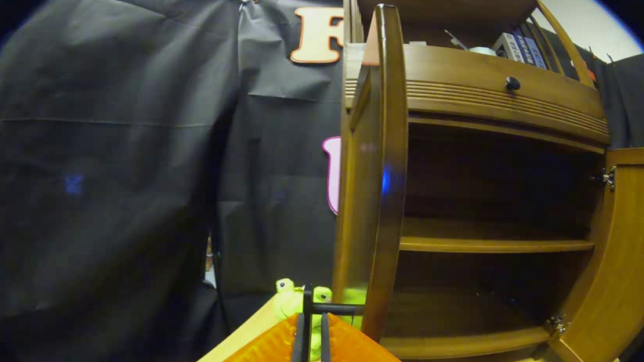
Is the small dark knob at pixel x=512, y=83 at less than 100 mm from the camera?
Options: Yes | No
No
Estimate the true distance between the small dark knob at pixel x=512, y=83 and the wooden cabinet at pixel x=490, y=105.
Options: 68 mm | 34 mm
68 mm
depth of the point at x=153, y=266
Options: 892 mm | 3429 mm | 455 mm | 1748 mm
455 mm
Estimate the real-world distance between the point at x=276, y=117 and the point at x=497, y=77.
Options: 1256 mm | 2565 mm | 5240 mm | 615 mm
615 mm
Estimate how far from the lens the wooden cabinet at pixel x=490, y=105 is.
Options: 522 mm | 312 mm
312 mm
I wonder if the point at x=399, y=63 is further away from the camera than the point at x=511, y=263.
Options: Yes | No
No
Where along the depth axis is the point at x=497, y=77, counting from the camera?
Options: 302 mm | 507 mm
302 mm
